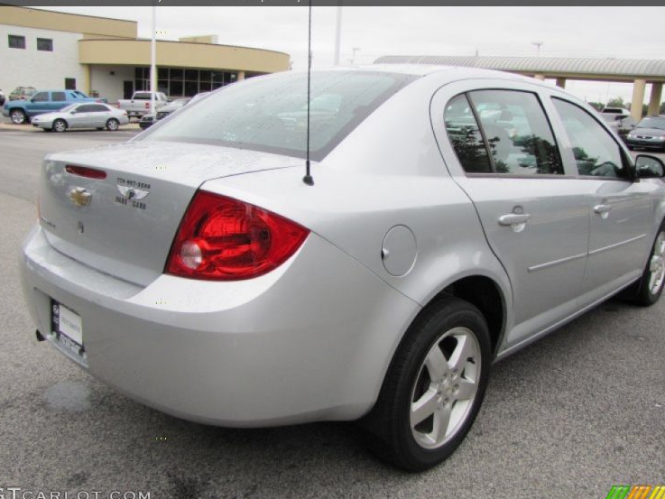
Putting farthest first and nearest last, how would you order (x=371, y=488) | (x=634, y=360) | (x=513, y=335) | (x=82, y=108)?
(x=82, y=108)
(x=634, y=360)
(x=513, y=335)
(x=371, y=488)

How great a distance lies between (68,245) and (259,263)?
100 cm

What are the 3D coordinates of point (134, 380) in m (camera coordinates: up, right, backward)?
(-0.45, -0.68, -2.09)

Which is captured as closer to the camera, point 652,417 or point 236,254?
point 236,254

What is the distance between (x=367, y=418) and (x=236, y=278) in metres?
0.80

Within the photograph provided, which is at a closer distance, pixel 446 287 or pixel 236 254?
pixel 236 254

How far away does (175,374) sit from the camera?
6.46 feet

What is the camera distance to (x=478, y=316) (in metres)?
2.58

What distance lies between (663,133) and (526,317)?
89.8 ft

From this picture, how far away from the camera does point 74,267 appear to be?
2.37m

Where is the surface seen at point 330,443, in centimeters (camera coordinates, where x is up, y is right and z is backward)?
(-86, -1, -269)

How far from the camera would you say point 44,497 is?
2273 millimetres

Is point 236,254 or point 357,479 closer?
point 236,254

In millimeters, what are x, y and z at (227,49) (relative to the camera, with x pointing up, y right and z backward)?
(16590, -8670, -50991)

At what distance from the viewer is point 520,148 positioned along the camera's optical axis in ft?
10.0

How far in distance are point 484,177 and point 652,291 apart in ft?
9.39

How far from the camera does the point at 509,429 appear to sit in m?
2.86

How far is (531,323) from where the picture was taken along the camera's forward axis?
3100mm

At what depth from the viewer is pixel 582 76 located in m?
44.4

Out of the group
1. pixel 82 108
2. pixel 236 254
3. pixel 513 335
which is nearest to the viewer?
pixel 236 254

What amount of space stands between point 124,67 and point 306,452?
5852cm

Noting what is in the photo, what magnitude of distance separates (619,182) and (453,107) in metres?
1.70

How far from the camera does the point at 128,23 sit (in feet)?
195
